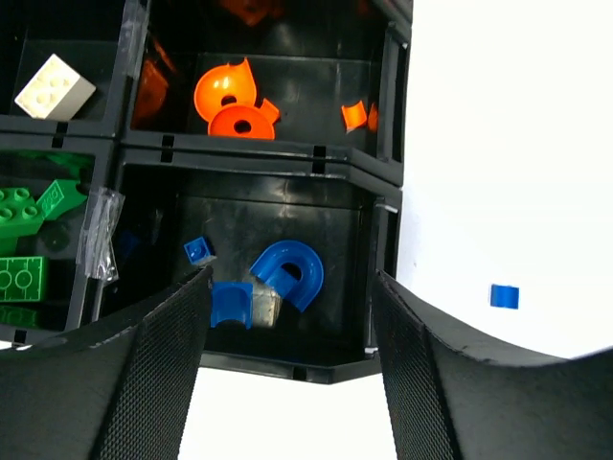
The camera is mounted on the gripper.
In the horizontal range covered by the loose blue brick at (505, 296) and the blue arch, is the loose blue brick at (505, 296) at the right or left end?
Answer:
right
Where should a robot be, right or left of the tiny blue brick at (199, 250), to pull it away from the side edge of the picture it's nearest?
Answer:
right
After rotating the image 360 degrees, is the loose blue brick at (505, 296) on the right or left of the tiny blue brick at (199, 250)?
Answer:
right
